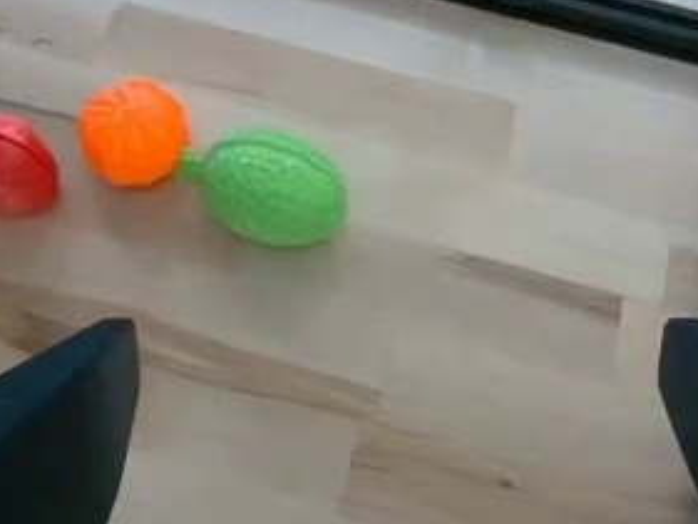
**Question:** distance camera pixel (85,43)
**Answer:** 42.6 cm.

**Question:** What's the distance from my viewpoint to pixel (443,209)?
**Answer:** 40.0 cm.

**Question:** Find the depth of pixel (224,244).
**Answer:** 39.1 cm.

